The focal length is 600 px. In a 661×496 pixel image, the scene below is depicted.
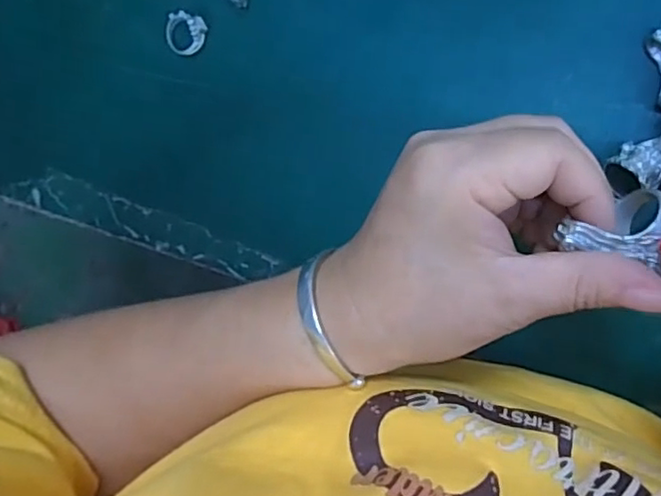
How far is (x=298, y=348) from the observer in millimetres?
215

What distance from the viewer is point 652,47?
24.6cm

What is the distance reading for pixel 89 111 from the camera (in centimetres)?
35.4

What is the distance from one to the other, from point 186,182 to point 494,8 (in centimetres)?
18.5

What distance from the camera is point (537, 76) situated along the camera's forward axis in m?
0.27

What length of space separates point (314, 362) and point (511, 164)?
0.10m

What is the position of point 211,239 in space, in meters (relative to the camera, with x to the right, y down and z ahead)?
(-0.060, -0.006, 0.336)

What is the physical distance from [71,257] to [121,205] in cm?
103.8

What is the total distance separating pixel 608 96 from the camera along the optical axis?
0.852ft

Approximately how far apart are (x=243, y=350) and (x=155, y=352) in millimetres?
36

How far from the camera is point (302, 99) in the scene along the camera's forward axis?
311mm

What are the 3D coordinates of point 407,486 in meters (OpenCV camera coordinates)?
(0.024, 0.069, 0.180)

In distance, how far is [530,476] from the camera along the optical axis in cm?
19.6

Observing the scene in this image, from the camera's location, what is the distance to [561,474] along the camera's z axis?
7.83 inches

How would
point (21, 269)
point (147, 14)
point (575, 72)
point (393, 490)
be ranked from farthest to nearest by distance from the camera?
1. point (21, 269)
2. point (147, 14)
3. point (575, 72)
4. point (393, 490)

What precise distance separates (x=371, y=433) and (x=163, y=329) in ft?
0.30

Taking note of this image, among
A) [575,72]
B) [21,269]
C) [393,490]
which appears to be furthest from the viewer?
[21,269]

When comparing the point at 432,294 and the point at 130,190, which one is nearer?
the point at 432,294

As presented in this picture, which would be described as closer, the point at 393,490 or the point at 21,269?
the point at 393,490

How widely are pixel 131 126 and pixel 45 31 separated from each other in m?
0.07

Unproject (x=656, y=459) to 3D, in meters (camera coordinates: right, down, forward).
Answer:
(0.118, 0.076, 0.205)

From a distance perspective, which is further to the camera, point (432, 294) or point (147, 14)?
point (147, 14)

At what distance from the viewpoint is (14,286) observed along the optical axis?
1378 millimetres
